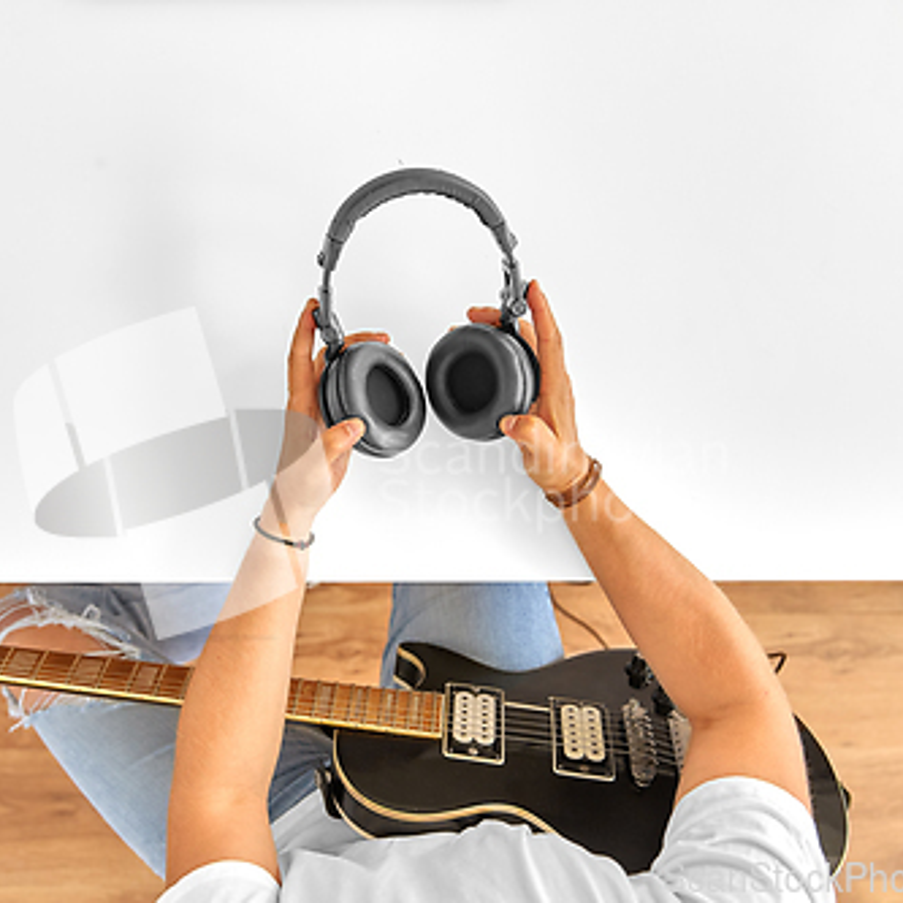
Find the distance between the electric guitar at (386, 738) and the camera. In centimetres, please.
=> 82.2 cm.
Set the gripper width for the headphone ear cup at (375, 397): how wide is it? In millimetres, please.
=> 78 mm.
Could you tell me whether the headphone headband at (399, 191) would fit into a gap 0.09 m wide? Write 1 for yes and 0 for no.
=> 0
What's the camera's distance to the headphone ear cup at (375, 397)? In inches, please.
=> 28.2 in.
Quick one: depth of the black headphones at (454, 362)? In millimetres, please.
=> 716 mm.
